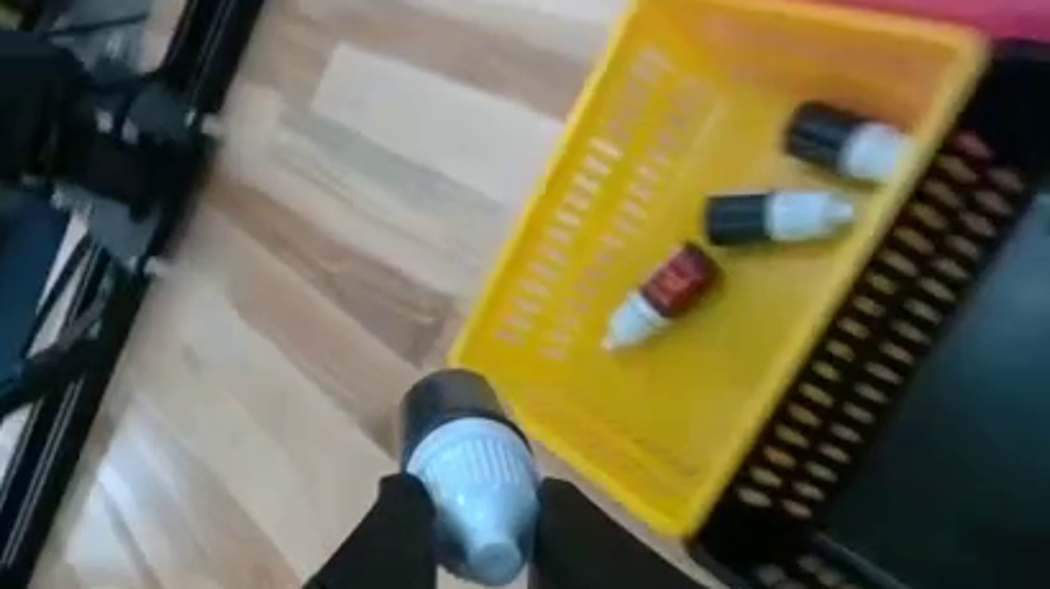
- i need the depth for the black basket located at (969, 513)
[A] 9.4 in [B] 16.9 in [C] 30.3 in [D] 5.2 in
- A
- Teleop here, how wide is the yellow basket located at (649, 411) so I can set the jaws?
[A] 3.6 in [B] 10.0 in [C] 6.0 in
- C
- Could you estimate how far the yellow basket located at (649, 411) is from the camera?
[A] 26.2 in [B] 12.2 in
- B
